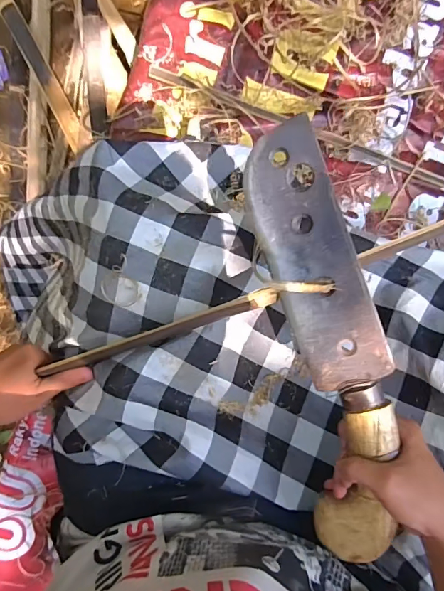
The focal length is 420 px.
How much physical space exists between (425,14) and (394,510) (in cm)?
61.4

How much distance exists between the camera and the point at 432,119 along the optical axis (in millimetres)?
564

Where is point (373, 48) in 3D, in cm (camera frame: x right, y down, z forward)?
(20.2, -32.2, 56.0)

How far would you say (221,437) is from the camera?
0.39 metres

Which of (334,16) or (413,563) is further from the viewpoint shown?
(334,16)

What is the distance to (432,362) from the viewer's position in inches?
15.35

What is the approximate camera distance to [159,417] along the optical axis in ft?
1.25

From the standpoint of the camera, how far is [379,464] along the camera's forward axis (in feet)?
1.05

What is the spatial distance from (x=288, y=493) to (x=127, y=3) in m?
1.04

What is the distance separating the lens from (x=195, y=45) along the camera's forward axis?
0.58m

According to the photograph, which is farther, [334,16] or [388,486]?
[334,16]

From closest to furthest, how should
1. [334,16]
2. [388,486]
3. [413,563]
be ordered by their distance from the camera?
1. [388,486]
2. [413,563]
3. [334,16]

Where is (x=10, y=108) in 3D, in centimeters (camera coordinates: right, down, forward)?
(-47.4, -41.7, 100.6)

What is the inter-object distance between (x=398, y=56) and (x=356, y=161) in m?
0.15

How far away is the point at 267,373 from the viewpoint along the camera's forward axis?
1.410ft

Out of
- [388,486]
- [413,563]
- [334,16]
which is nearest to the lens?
[388,486]

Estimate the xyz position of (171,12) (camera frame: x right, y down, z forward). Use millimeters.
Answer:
(-65, -375, 592)

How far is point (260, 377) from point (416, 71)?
0.47 metres

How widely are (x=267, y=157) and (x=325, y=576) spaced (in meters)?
0.35

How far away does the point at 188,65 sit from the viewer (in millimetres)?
580

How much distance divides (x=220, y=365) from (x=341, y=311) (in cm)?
13.5

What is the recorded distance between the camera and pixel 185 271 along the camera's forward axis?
15.19 inches

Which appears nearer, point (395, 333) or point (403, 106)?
point (395, 333)
